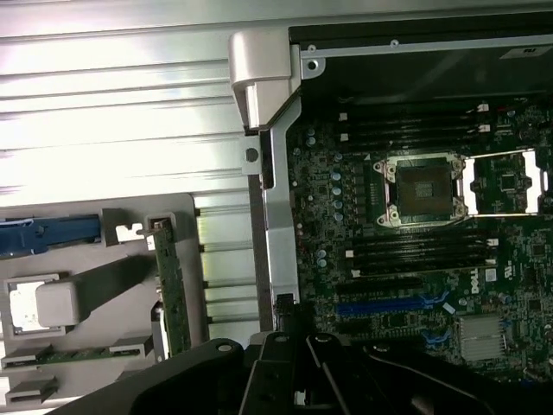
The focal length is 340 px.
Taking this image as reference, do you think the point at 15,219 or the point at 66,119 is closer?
the point at 15,219

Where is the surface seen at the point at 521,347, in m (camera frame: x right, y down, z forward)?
(0.263, 0.146, 0.360)

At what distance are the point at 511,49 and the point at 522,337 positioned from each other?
0.965 ft

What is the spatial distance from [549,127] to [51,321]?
0.48 m

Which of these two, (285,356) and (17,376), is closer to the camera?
(285,356)

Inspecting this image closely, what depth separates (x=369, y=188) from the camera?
0.35m

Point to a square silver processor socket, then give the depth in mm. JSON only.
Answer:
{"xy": [422, 186], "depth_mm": 351}

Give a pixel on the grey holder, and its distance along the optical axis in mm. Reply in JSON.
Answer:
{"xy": [120, 275], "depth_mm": 313}

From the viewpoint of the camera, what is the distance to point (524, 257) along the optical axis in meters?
0.36

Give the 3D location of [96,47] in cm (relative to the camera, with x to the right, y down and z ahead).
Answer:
(-19.4, -17.8, 36.4)

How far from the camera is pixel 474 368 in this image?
1.180 ft

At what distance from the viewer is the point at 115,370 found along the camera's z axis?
0.37 meters

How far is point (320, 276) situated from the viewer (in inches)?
13.92

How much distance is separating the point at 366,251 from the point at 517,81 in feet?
0.69

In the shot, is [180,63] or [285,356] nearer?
[285,356]

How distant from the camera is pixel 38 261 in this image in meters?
0.36

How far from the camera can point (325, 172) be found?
350 millimetres

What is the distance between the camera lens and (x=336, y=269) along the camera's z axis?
0.35 meters

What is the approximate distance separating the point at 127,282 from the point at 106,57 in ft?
0.79
